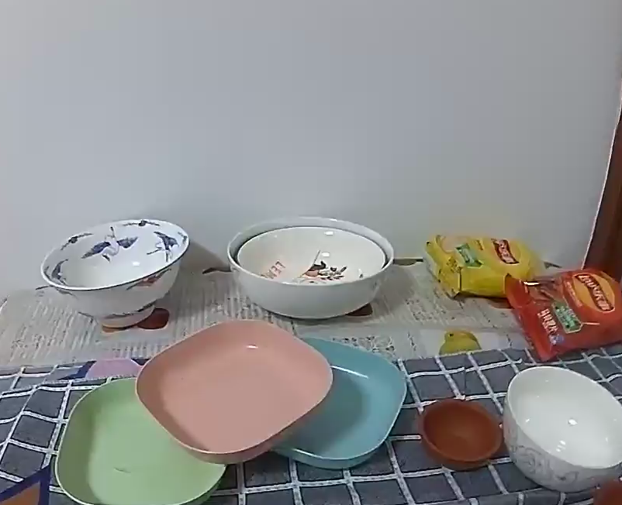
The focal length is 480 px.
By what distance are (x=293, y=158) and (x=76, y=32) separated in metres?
0.339

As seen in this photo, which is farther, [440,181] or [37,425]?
[440,181]

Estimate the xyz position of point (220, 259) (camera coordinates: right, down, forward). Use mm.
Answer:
(-126, 8, 666)

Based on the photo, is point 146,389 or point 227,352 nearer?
point 146,389

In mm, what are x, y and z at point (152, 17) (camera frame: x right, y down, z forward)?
(-190, -309, 528)

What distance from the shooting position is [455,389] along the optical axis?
0.438 metres

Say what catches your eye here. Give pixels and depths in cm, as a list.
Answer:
- blue plate (357, 403): 41.8 cm
- green plate (132, 457): 34.8 cm
- pink plate (236, 387): 38.6 cm

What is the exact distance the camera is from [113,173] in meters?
0.593

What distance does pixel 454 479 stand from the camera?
0.340 metres

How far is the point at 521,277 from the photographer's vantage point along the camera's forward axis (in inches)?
23.73

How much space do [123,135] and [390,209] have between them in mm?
379

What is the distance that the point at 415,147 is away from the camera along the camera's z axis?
0.656 m

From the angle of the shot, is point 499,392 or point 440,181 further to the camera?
point 440,181

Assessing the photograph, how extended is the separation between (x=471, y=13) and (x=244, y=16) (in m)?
0.300

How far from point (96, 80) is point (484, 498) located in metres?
0.622

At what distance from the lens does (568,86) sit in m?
0.643

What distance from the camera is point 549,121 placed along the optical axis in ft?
2.185

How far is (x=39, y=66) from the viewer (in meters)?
0.518
